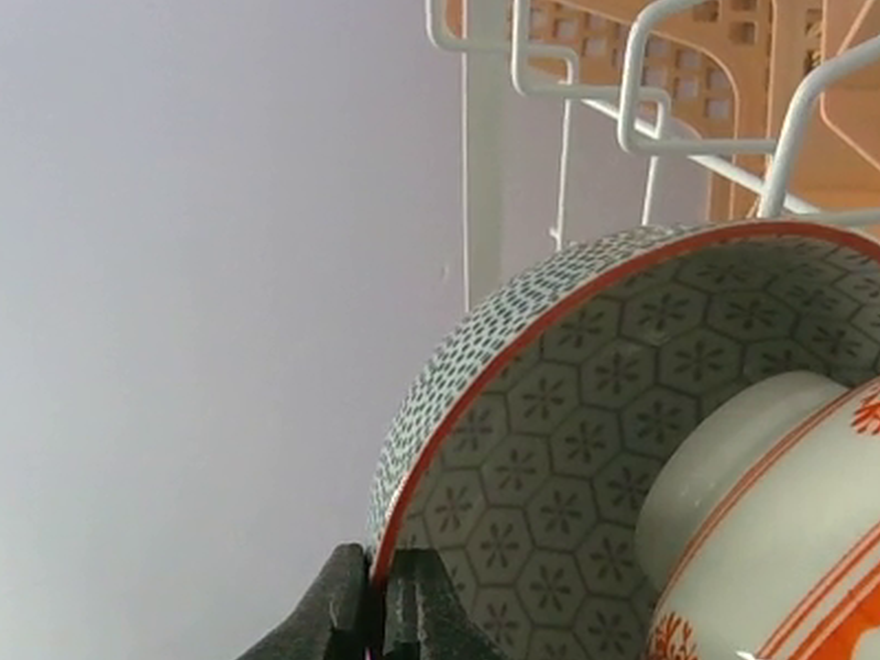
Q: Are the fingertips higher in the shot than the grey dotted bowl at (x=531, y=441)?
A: No.
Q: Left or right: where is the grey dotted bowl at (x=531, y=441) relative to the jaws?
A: I'm going with right.
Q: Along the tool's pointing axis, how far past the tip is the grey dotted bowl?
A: It's 1.2 inches.
